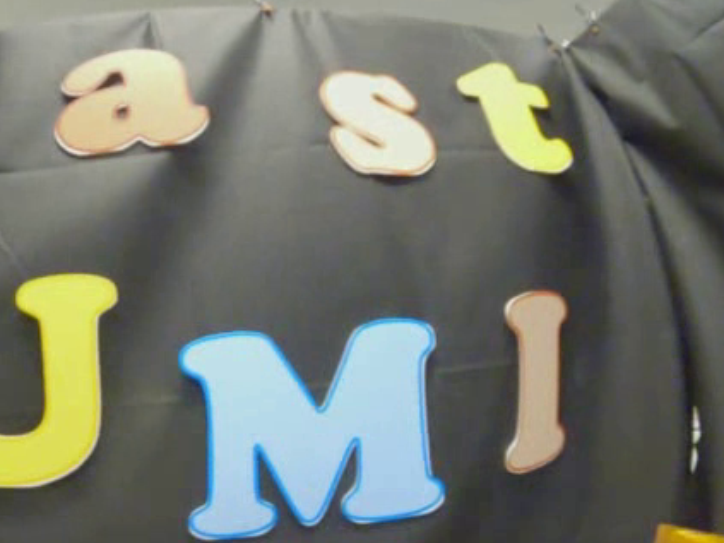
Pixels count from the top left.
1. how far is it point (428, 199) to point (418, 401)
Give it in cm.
roughly 27.5 cm
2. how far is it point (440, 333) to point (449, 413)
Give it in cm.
roughly 10.3 cm
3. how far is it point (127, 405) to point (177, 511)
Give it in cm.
roughly 13.6 cm
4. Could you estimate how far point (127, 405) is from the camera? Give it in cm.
About 49.2 cm from the camera.
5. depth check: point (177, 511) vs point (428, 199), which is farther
Point (428, 199) is further away.
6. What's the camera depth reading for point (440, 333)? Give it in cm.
Depth: 64.3 cm.
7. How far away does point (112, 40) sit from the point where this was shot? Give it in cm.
Depth: 62.7 cm.
